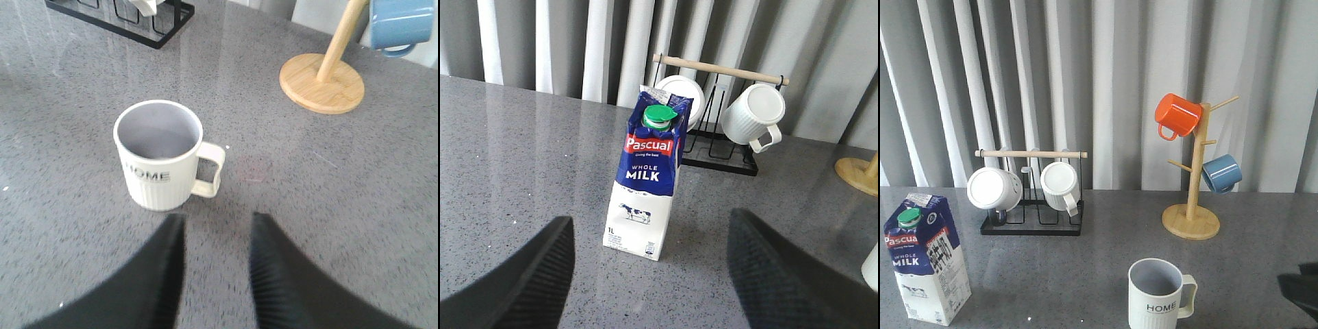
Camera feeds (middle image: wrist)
Operator: How far should the jaws open to grab the milk @ (645, 182) in metres? A rough figure will do.
Robot: 0.06
Operator: how long the milk @ (645, 182) in real life
Measure in metres. A rough figure will do.
Robot: 0.21
Operator: Please compare the desk @ (522, 158) and the milk @ (645, 182) and say which is nearer to the camera.
Robot: milk
